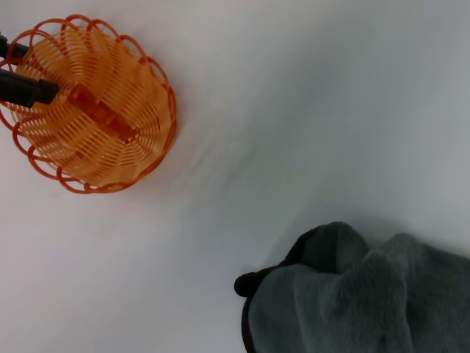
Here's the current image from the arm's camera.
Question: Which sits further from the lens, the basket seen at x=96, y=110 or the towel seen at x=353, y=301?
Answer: the basket

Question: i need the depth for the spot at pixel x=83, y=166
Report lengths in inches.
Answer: 11.6 in

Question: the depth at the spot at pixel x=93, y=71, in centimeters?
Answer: 29.3 cm

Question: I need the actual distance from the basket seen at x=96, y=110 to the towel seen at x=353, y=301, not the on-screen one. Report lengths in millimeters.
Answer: 192 mm

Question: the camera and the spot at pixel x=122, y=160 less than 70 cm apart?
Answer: yep

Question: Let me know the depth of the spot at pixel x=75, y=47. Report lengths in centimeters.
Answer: 29.1 cm

